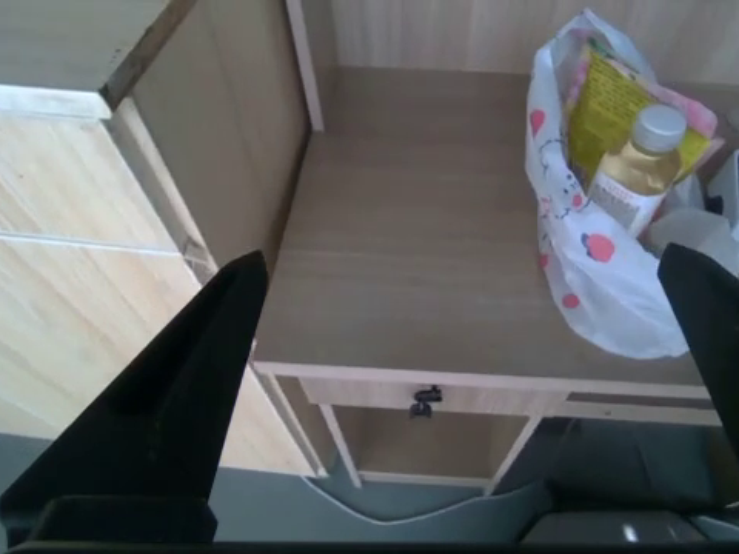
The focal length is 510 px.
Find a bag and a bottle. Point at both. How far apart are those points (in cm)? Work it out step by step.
Bag: at (601, 268), depth ≈ 44.6 cm
Bottle: at (638, 171), depth ≈ 44.0 cm
Difference in the image plane ≈ 8.9 cm
Depth difference = 44.6 − 44.0 = 0.6 cm
Distance = √(difference in the image plane² + depth difference²) = √(8.9² + 0.6²) = 8.9 cm
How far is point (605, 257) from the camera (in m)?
0.44
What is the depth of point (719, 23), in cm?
65.8
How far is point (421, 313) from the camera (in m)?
0.51
